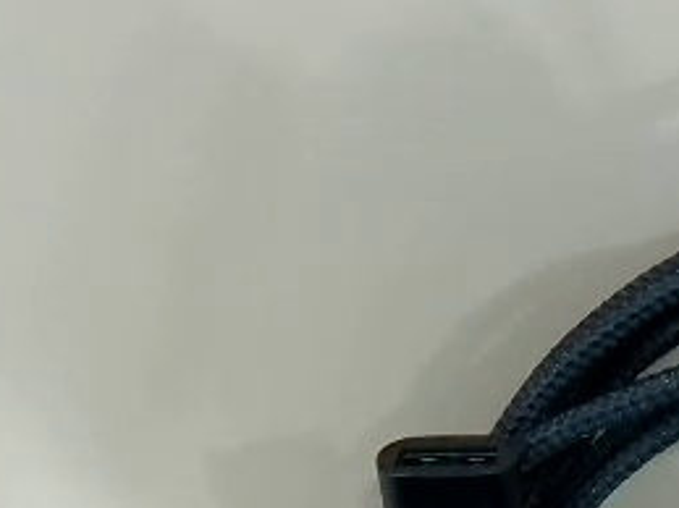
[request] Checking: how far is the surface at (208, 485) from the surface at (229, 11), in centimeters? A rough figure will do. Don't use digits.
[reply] Seven centimetres.
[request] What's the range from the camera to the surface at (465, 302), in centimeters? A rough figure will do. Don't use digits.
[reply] Fourteen centimetres.
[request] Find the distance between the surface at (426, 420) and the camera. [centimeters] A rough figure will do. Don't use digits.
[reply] Fourteen centimetres.
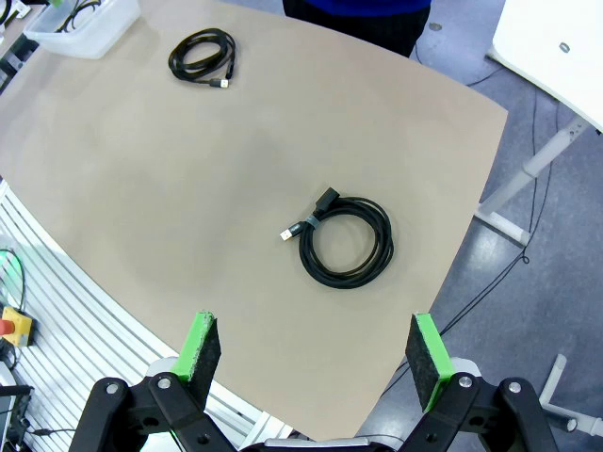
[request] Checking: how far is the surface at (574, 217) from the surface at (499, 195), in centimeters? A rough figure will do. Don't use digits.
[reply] Sixty-two centimetres.
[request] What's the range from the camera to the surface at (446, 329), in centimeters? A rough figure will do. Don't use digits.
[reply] One hundred twenty-four centimetres.
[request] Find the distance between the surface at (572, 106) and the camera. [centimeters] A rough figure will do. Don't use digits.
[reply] Fifty-one centimetres.
